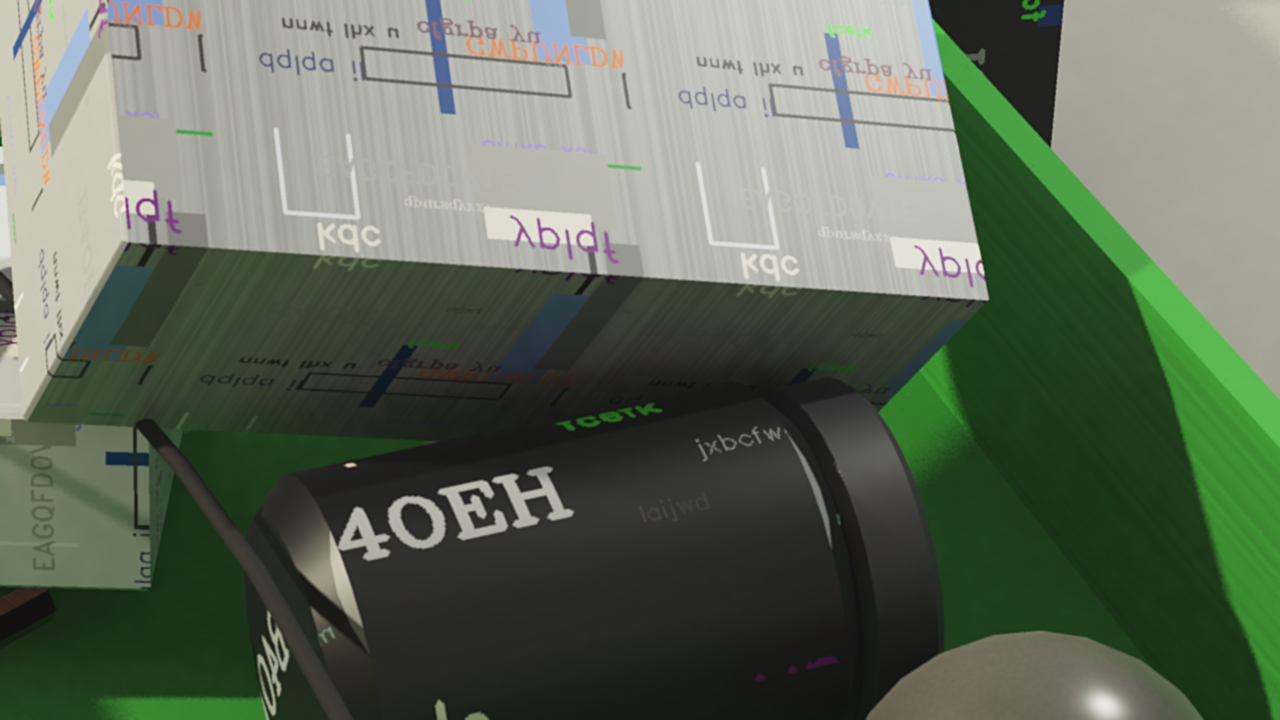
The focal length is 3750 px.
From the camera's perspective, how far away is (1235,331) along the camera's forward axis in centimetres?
79.7

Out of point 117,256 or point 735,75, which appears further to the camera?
point 735,75

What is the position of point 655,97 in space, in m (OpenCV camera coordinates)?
(0.003, -0.045, 0.650)

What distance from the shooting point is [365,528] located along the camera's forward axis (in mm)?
614

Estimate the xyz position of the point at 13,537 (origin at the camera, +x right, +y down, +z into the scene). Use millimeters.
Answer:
(-112, 32, 668)

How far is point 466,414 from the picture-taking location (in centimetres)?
66.9

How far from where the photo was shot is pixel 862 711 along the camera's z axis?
2.117ft

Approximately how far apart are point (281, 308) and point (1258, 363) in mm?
251

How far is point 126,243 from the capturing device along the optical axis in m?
0.60

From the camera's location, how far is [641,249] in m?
0.63

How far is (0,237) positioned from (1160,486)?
0.23 metres

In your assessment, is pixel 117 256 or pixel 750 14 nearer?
pixel 117 256

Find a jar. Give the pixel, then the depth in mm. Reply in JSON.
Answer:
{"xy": [610, 567], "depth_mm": 617}

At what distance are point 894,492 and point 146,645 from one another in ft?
0.50

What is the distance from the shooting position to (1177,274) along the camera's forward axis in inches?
32.11

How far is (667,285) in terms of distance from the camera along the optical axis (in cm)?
63.5

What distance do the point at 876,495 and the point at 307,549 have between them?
0.320 ft

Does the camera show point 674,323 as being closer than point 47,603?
Yes
